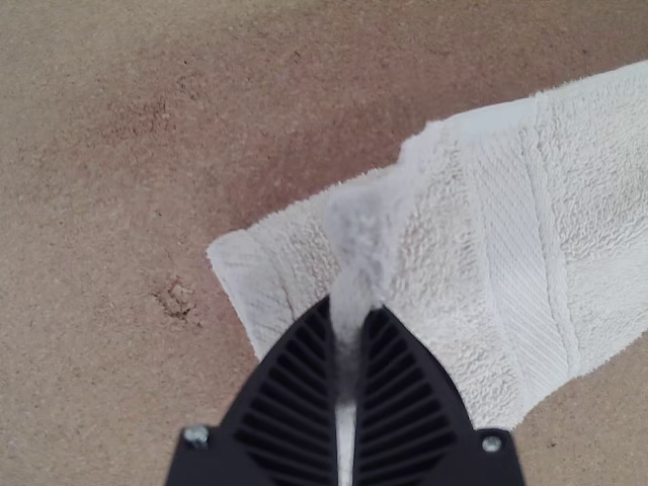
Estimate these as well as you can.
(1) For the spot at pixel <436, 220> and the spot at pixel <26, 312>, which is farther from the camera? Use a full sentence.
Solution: In this photo, of the spot at pixel <436, 220> and the spot at pixel <26, 312>, the more distant one is the spot at pixel <26, 312>.
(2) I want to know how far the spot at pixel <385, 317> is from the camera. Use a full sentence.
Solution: The depth of the spot at pixel <385, 317> is 11.3 cm.
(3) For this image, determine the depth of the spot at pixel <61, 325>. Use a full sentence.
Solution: Measured from the camera, the spot at pixel <61, 325> is 18.1 cm away.
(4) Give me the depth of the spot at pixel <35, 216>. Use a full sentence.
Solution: The camera is separated from the spot at pixel <35, 216> by 18.8 cm.
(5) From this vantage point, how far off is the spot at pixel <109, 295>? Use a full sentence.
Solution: The depth of the spot at pixel <109, 295> is 18.5 cm.
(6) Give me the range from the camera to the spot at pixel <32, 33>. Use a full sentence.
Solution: The camera is separated from the spot at pixel <32, 33> by 20.3 cm.
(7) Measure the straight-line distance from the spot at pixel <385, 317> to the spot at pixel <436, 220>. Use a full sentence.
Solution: The actual distance between the spot at pixel <385, 317> and the spot at pixel <436, 220> is close to 5.1 cm.
